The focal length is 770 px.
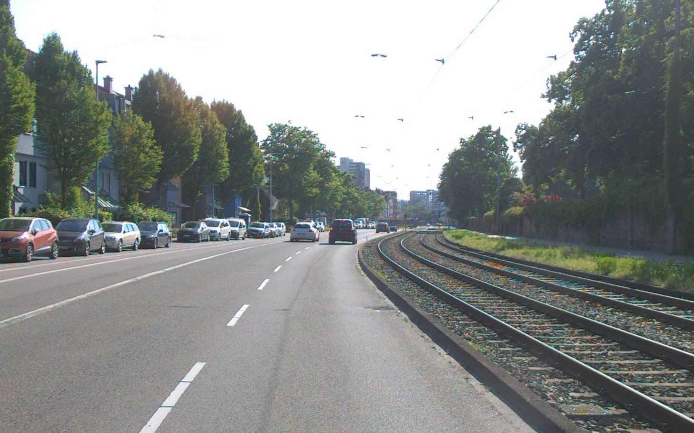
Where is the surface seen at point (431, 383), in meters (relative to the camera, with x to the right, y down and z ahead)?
(0.80, 1.52, 7.30)

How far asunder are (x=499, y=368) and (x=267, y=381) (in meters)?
2.31

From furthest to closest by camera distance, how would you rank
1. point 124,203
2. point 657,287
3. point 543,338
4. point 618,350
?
point 124,203 > point 657,287 > point 543,338 > point 618,350

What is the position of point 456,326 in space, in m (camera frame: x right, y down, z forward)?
(1.59, 1.53, 11.21)

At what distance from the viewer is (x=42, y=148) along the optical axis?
4205cm

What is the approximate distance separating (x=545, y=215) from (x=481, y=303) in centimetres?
4926

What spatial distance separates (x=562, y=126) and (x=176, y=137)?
1173 inches

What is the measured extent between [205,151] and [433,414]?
6585 centimetres

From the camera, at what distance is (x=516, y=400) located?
22.4 ft

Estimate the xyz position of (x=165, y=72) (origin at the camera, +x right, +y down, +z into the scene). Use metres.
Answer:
(-14.85, -11.21, 62.50)

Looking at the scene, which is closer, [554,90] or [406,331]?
[406,331]

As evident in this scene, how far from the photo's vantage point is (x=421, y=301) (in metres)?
14.6

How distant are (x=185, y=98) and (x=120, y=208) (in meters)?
9.93

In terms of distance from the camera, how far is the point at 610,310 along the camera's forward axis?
45.2ft

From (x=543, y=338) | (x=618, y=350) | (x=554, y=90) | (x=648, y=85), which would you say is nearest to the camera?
(x=618, y=350)

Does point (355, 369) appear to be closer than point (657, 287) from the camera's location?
Yes

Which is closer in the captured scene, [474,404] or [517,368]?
[474,404]

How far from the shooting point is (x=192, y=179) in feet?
233

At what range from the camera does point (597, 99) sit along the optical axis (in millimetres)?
47732

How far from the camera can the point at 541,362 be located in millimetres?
8674

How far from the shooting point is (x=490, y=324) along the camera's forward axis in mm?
11850

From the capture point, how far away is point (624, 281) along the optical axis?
65.5 feet

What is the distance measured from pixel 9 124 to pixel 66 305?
21.2 metres
